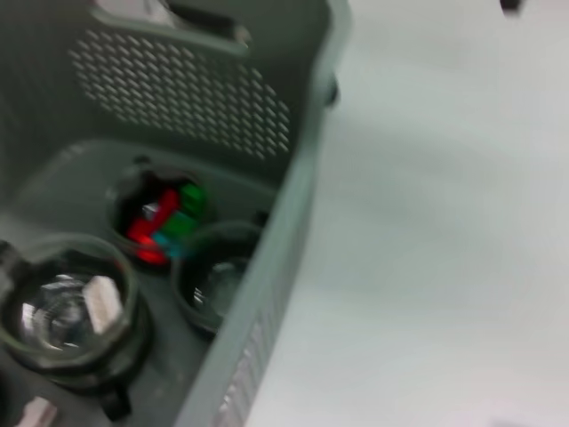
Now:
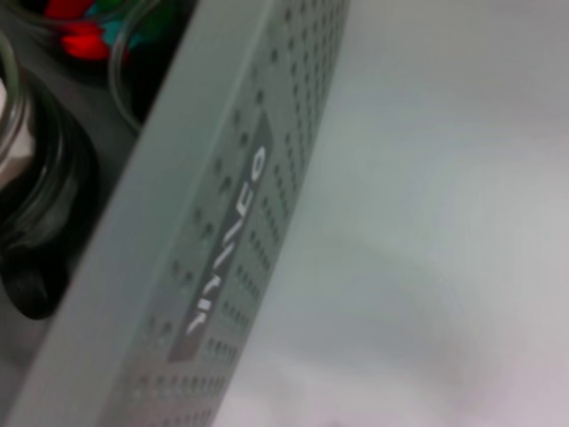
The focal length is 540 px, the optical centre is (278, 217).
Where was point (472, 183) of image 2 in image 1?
[382, 339]
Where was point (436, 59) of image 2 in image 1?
[359, 262]
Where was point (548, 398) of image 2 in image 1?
out of view
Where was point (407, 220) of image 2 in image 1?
[343, 362]
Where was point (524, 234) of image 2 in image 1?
[413, 372]
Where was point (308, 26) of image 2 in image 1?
[281, 263]
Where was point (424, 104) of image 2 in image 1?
[353, 289]
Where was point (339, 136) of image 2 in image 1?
[302, 308]
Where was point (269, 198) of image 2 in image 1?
[260, 347]
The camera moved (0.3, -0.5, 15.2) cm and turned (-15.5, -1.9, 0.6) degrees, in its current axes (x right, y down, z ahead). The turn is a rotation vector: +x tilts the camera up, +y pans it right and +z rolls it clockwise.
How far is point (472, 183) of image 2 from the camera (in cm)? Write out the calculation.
In image 1: (382, 339)
Lens distortion: small
Corrected for the turn = (382, 339) rotated by (15.5, 1.9, -0.6) degrees = (399, 190)
Shift in x = 399 - 472 = -73 px
Pixels from centre = 399 - 278 = 121 px
Depth = (focal length × move right - pixels from centre × move ahead) / shift = (540 × 0.3 - 121 × 15.2) / (-73) = (162 - 1839.2) / (-73) = -1677.2 / (-73) = 23.0 cm
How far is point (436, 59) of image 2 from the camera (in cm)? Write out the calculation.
In image 1: (359, 262)
Lens distortion: small
Corrected for the turn = (359, 262) rotated by (15.5, 1.9, -0.6) degrees = (379, 113)
Shift in x = 379 - 436 = -57 px
Pixels from centre = 379 - 278 = 101 px
Depth = (focal length × move right - pixels from centre × move ahead) / shift = (540 × 0.3 - 101 × 15.2) / (-57) = (162 - 1535.2) / (-57) = -1373.2 / (-57) = 24.1 cm
